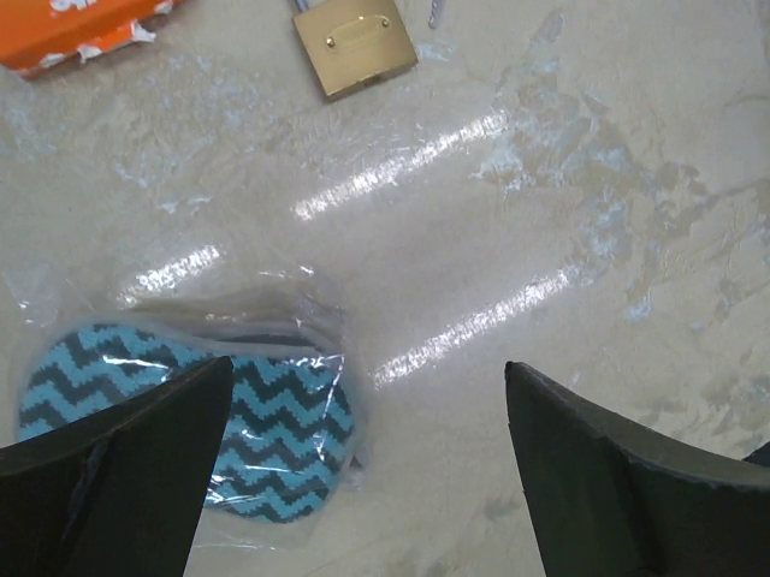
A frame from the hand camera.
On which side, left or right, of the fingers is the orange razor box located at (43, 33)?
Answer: Should be left.
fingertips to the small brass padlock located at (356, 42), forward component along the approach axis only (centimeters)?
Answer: Estimated 18.7 centimeters.
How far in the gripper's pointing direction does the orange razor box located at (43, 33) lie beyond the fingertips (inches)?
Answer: About 6.1 inches along the axis.
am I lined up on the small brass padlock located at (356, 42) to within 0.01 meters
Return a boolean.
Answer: False
